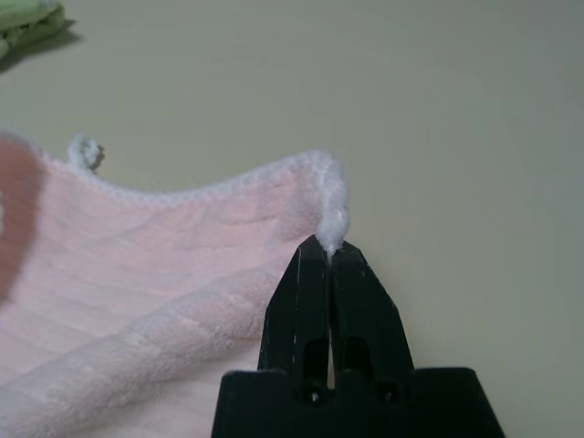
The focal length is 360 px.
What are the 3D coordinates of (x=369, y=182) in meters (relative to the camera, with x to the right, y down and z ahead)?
(0.057, -0.026, 0.263)

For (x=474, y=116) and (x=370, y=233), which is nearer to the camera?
(x=370, y=233)

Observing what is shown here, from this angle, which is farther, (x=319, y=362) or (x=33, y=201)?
(x=33, y=201)

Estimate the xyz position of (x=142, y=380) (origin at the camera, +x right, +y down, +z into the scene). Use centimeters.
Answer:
(-6.0, 6.7, 14.6)

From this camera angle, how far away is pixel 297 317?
87 mm

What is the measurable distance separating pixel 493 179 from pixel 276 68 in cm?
22.8

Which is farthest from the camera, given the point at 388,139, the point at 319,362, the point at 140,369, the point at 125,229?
the point at 388,139

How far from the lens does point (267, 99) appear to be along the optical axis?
0.329 meters

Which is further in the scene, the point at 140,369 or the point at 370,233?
the point at 370,233

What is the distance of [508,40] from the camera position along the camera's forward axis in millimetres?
431

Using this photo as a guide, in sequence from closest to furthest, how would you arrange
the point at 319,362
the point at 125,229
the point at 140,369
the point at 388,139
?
the point at 319,362 → the point at 140,369 → the point at 125,229 → the point at 388,139

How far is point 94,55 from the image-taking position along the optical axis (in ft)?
1.233

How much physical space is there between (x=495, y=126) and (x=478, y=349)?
0.698 feet

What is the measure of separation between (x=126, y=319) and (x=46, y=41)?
383mm

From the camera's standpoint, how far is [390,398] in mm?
69

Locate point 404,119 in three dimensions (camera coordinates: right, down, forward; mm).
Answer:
(100, -86, 316)

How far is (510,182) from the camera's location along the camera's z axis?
0.877 feet

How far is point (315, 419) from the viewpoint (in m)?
0.062

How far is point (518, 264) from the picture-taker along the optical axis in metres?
0.220

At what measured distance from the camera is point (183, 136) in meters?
0.289

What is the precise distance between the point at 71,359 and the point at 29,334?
0.117 feet

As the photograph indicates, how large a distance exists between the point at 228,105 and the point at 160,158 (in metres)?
0.086

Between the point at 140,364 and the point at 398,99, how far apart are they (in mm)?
302
